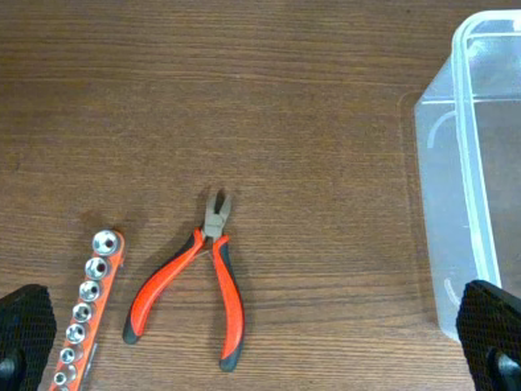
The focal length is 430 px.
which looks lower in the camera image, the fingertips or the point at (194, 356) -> The point at (194, 356).
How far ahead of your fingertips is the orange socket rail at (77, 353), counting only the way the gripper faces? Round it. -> 11 cm.
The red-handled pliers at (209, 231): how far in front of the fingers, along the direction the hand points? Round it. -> 16 cm.
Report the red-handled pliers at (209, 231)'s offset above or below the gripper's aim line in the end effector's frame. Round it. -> Down 10 cm.
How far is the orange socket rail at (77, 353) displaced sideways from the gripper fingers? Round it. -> Left 11 cm.
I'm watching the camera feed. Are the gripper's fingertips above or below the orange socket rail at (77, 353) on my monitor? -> Above.
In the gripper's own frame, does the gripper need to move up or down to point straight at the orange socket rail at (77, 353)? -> Down.
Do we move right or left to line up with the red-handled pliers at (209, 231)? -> Left.
